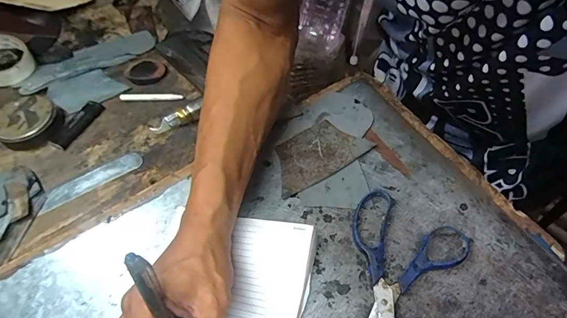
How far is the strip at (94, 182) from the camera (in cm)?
43.0
